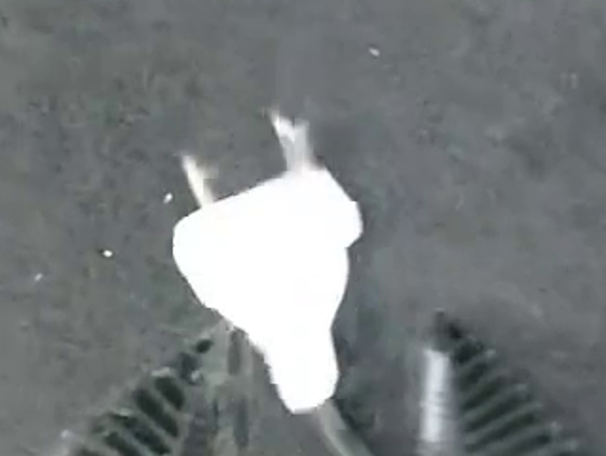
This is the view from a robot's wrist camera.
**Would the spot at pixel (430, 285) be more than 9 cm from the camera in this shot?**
yes

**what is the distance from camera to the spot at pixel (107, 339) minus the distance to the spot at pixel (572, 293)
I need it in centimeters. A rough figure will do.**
3 cm

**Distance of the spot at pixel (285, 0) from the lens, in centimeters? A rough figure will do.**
11 cm

